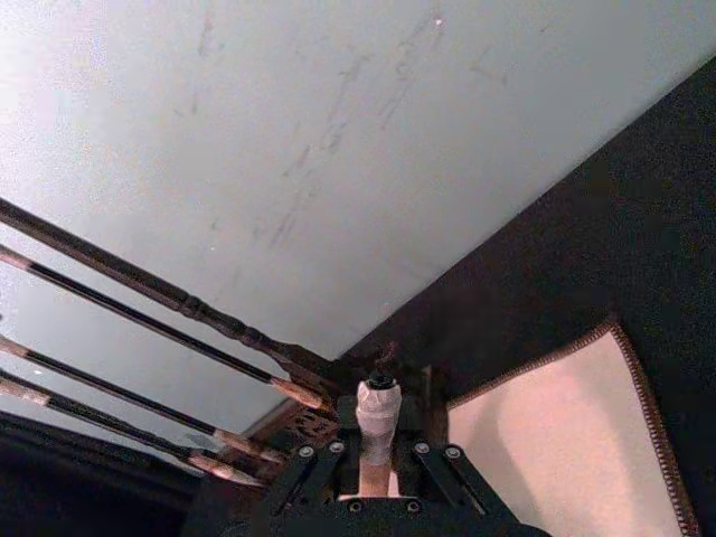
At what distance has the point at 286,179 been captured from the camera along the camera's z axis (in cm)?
40.3

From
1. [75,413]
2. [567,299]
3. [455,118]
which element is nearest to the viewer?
[567,299]

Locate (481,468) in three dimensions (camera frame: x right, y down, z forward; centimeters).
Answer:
(8.0, 12.7, 27.8)

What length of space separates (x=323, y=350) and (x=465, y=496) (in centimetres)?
48.0

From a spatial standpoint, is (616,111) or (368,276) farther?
(368,276)

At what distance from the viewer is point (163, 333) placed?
266mm

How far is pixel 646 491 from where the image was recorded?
19.1cm

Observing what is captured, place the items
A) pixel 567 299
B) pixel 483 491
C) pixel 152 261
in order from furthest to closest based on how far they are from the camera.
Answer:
1. pixel 152 261
2. pixel 567 299
3. pixel 483 491

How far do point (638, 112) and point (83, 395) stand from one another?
948 millimetres

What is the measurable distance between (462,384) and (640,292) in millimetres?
143

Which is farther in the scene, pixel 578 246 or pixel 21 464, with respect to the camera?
pixel 21 464

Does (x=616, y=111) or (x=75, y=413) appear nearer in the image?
(x=616, y=111)

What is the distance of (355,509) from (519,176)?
321 mm

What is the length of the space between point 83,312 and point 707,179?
2.307ft

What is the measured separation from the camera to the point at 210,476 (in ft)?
2.91

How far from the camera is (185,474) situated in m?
1.04

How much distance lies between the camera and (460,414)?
0.32 metres

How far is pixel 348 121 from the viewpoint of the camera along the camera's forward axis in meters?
0.35

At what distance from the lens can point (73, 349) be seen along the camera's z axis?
27.67 inches

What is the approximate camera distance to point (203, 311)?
26.4 centimetres

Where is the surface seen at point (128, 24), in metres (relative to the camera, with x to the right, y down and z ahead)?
(-0.167, -0.181, 0.321)

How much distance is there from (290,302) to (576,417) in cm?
35.8

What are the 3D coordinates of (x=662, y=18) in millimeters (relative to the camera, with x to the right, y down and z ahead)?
(191, -156, 271)
